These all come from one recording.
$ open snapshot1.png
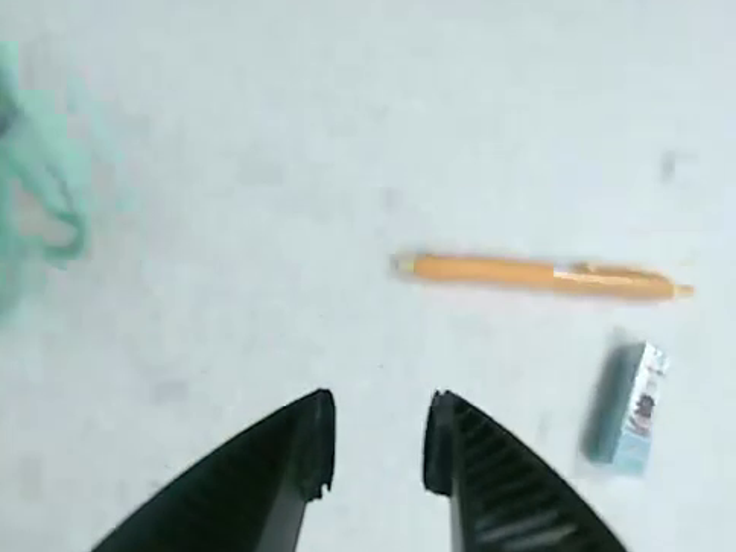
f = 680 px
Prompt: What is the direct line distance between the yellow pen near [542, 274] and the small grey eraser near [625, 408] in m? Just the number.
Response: 0.075

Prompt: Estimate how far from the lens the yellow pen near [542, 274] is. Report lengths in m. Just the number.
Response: 0.334

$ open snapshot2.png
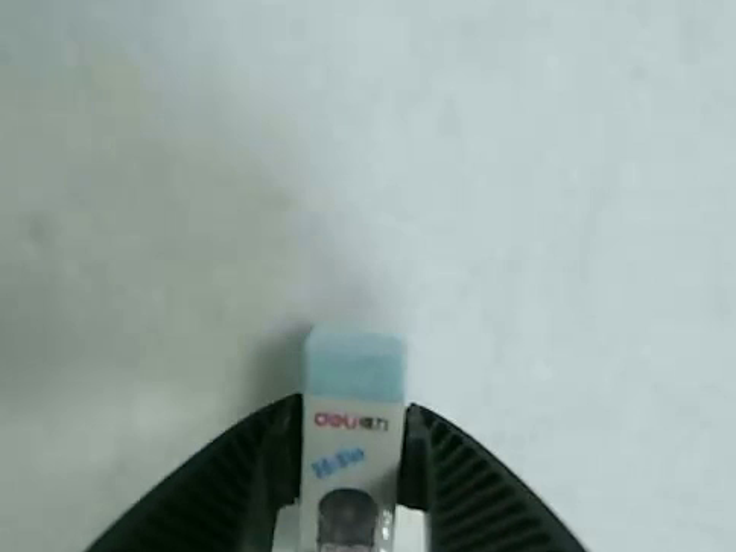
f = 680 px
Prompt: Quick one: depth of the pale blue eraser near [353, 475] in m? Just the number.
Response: 0.121

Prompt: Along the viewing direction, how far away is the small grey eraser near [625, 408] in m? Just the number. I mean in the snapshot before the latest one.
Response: 0.324

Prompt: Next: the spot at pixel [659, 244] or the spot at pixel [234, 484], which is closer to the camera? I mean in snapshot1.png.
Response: spot at pixel [234, 484]

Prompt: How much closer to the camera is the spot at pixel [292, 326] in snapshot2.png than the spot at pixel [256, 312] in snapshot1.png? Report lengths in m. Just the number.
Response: 0.159

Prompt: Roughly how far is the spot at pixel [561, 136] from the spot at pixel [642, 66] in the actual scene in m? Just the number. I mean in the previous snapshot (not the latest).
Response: 0.070

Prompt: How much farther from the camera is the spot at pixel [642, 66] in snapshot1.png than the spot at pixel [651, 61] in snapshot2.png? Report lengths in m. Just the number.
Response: 0.249

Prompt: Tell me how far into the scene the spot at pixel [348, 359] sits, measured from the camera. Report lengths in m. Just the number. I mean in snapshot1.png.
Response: 0.306

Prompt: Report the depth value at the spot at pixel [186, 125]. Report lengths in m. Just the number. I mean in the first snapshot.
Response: 0.309

